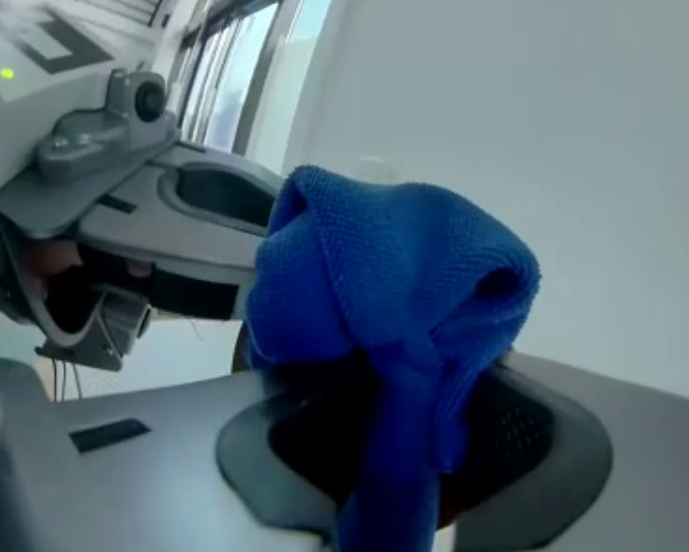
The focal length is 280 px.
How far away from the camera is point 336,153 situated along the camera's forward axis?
72.6 cm

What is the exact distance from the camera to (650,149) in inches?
10.28

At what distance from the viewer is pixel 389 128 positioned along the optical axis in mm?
609

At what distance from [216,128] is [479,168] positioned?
6.806 ft

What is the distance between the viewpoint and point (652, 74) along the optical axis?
8.55 inches

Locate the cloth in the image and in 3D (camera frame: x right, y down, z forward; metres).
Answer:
[382,295], at (0.010, 0.005, 0.076)

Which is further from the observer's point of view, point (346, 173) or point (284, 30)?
point (284, 30)

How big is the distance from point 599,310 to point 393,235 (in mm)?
522

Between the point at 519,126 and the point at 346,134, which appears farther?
the point at 346,134

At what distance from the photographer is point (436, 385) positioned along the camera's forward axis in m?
0.08

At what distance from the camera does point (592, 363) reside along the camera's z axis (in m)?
0.40

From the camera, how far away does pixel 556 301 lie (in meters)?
0.42

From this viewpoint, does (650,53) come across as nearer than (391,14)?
Yes

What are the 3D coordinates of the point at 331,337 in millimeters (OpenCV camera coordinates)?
(-4, 18, 86)

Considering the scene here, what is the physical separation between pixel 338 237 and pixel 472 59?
63.3cm

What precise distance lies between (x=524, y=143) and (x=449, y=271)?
1.686ft

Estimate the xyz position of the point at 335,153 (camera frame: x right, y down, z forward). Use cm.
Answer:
(-3.6, -32.9, 73.1)

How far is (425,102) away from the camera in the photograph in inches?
21.11
